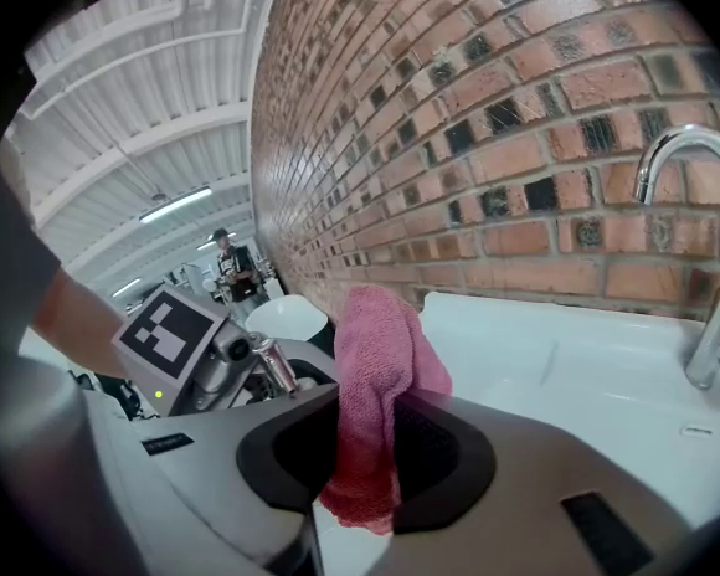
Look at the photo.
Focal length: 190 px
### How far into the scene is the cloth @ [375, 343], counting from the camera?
The camera is 96 mm from the cloth @ [375, 343].

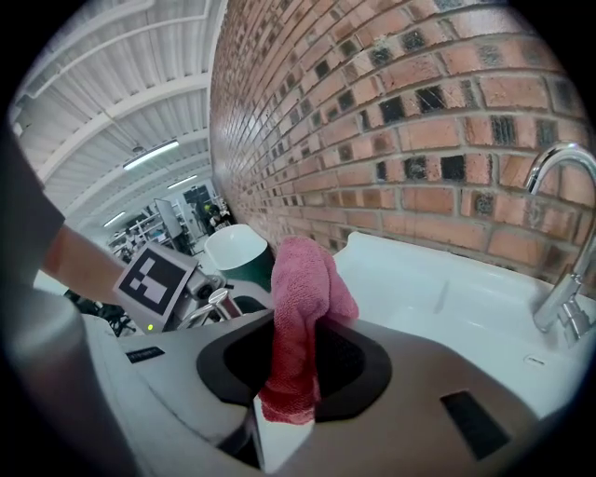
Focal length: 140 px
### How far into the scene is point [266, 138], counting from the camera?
The camera is 610 mm from point [266, 138].

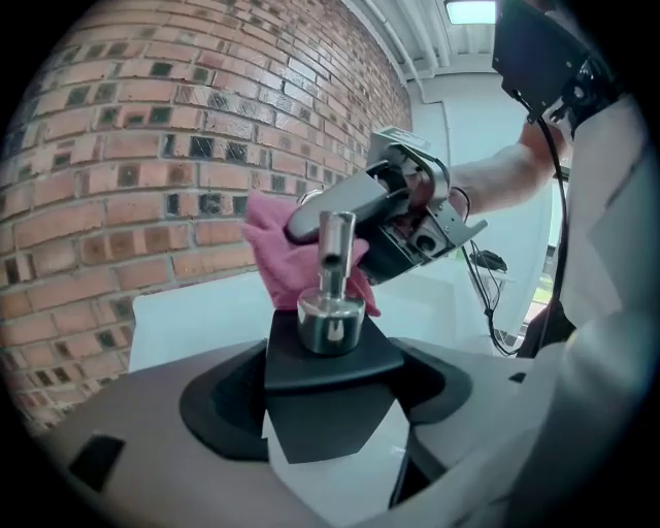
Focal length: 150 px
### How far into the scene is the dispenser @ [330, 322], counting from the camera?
The camera is 70 mm from the dispenser @ [330, 322].

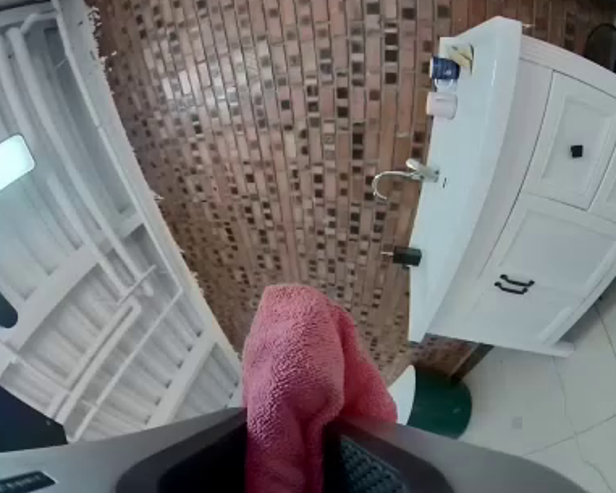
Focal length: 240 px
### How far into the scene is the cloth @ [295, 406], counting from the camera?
The camera is 81 mm from the cloth @ [295, 406].

